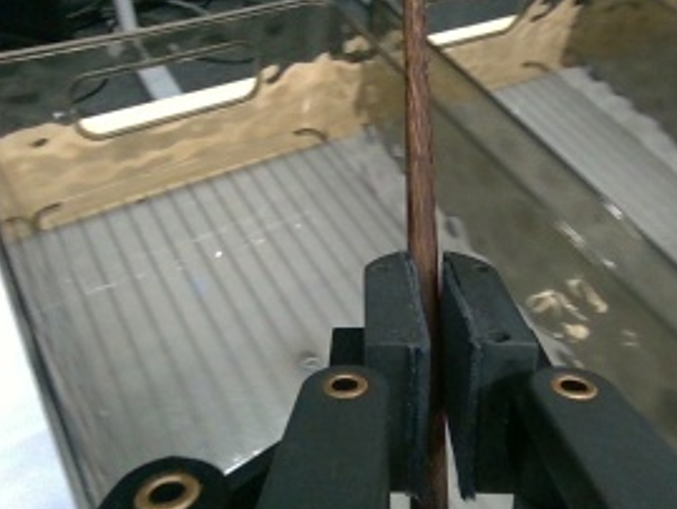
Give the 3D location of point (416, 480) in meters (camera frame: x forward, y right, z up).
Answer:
(0.077, 0.011, -0.032)

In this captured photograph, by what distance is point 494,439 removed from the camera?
3.02 inches

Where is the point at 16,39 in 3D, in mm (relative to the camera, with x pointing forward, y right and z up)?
(1316, -740, 496)

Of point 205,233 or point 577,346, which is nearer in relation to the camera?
point 577,346

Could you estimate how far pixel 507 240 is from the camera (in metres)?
0.20

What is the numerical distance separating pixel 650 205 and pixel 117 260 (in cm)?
27.7

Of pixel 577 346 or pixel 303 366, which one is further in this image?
pixel 303 366

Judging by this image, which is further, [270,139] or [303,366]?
[270,139]

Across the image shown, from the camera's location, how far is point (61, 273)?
0.782ft

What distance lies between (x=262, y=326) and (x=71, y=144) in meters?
0.12

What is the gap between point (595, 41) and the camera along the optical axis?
349mm

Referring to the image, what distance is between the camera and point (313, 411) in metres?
0.07

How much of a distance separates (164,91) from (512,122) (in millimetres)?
153

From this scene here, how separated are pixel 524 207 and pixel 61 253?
0.19 m

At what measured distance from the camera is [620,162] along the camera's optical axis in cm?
31.5

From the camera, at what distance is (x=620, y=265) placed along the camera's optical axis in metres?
0.18

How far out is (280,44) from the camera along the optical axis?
0.850 feet
